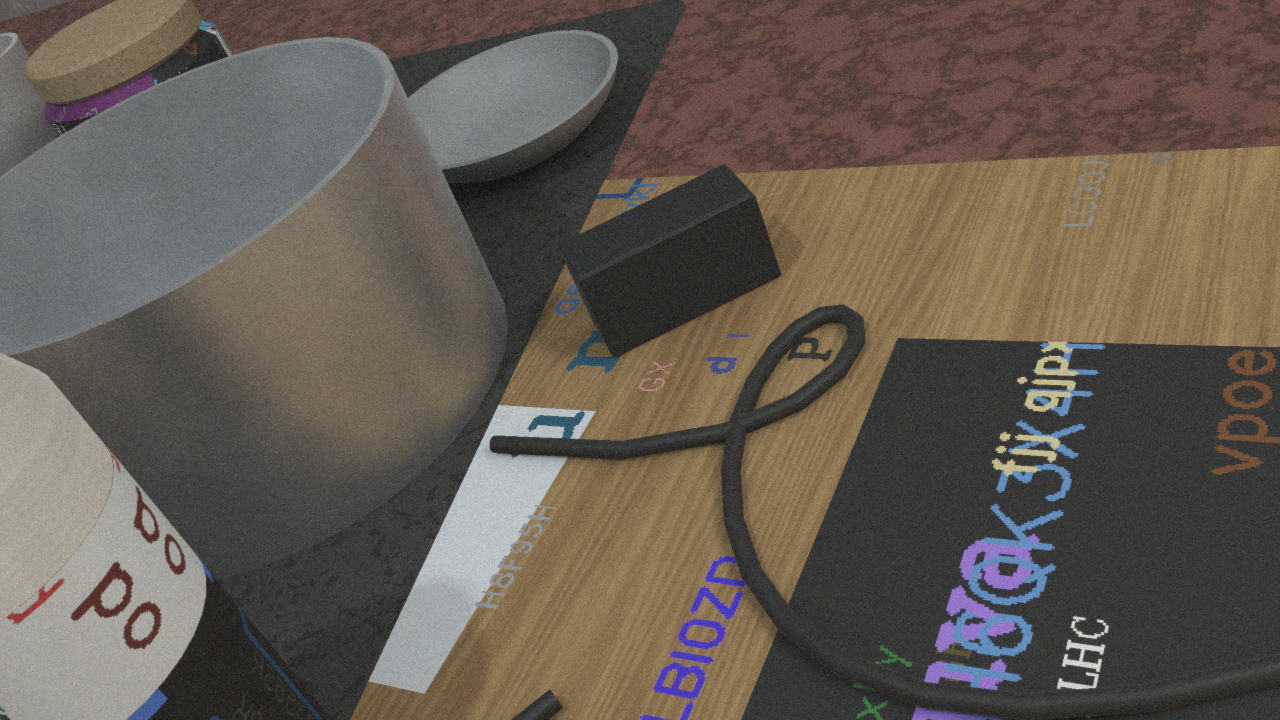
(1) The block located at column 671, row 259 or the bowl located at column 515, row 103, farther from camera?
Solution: The bowl.
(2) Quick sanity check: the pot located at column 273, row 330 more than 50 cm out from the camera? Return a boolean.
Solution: False
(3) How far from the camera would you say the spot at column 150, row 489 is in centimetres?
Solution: 35.5 cm.
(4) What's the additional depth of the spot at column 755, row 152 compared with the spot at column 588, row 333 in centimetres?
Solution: 159.6 cm.
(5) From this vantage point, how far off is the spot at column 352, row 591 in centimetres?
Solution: 35.5 cm.
